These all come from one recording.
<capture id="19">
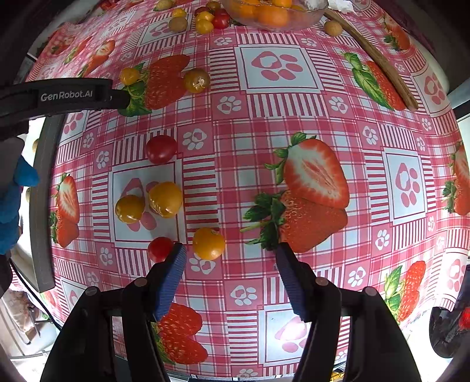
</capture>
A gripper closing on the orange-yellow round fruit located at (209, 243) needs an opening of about 2.2 cm.
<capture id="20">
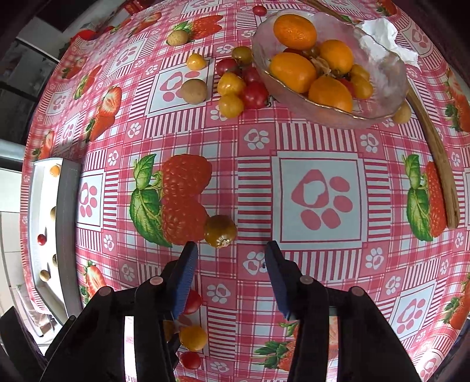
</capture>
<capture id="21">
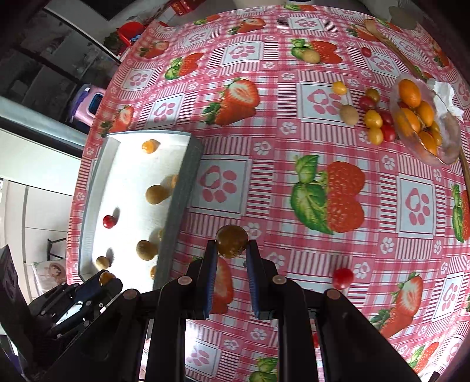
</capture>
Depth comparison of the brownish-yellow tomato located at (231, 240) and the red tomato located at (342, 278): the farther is the red tomato.
